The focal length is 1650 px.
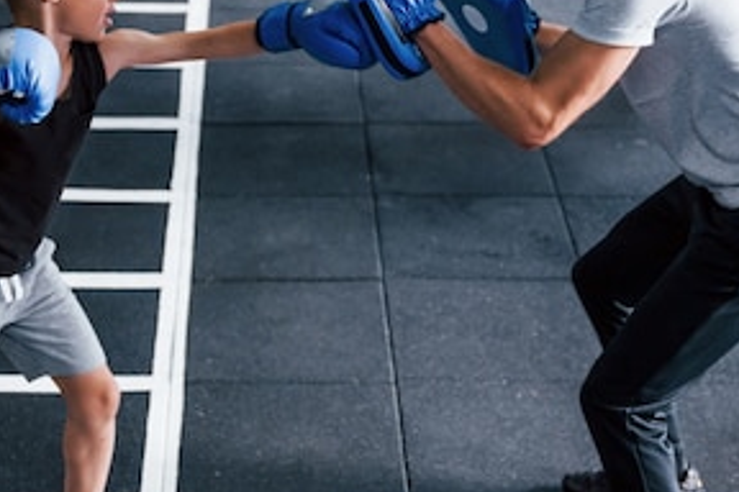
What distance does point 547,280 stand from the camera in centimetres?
578

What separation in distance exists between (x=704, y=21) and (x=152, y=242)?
9.57 feet

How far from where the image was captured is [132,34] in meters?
3.89

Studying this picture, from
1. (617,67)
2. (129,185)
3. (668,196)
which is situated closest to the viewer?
(617,67)

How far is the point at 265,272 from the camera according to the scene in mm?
5766

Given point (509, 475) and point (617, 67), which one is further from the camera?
point (509, 475)

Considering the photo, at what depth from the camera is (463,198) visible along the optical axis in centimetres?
632

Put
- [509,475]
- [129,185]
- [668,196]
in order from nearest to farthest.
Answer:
[668,196], [509,475], [129,185]

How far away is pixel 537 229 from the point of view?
6121mm

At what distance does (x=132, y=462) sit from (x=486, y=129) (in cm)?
264

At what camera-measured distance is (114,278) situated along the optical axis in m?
5.69

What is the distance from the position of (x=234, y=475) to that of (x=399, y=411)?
0.59 m

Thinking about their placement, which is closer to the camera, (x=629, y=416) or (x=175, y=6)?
(x=629, y=416)

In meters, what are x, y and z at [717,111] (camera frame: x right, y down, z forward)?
(0.76, -0.29, 3.60)

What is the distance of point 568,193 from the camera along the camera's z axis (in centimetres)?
639

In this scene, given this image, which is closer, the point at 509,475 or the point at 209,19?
the point at 509,475

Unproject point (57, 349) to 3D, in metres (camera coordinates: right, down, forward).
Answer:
(-0.75, 0.25, 3.98)

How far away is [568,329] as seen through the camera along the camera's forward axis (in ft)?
18.0

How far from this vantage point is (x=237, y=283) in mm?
5692

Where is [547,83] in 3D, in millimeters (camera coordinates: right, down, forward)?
(372, -340, 3440)

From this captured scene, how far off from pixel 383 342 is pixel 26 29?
217 centimetres

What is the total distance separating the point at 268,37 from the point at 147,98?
308 cm

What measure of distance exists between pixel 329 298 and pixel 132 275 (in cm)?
69
